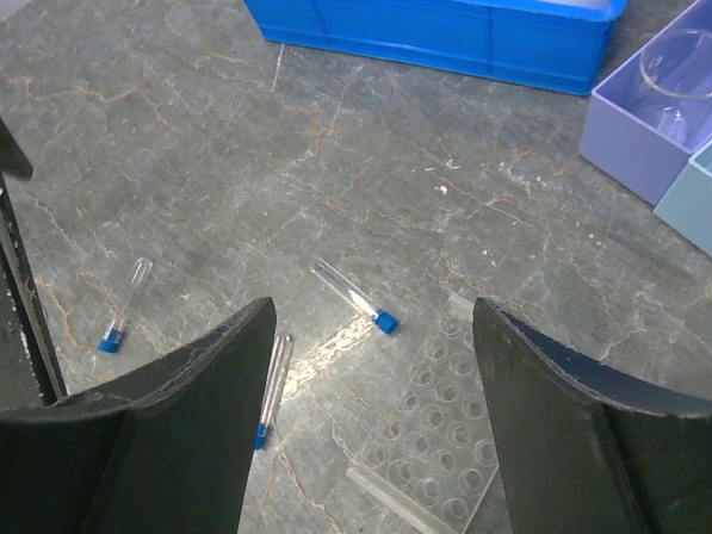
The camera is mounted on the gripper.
If you covered the right half of this photo with your hand, would most of the blue-capped test tube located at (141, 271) still be visible? Format: JSON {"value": "yes"}
Would the blue-capped test tube have to move leftward in the picture to reach its centre? Format: JSON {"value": "no"}
